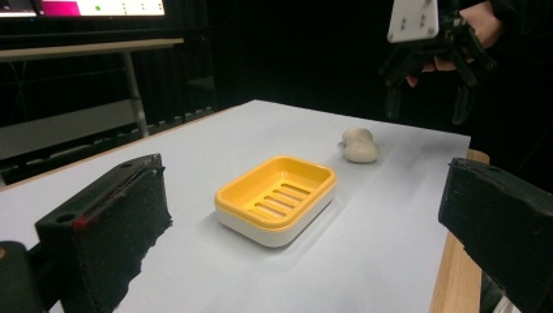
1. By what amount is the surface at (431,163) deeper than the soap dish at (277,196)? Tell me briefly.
The gap is 0.091 metres.
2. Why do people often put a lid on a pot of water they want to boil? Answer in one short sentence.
The lid traps heat, so the water boils sooner.
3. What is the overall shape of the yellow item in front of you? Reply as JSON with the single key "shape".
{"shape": "rounded rectangle"}
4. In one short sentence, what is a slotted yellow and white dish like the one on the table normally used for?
It is normally used to hold a bar of soap and let the water drain off it.
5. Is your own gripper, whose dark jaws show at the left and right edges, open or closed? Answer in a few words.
It is open.
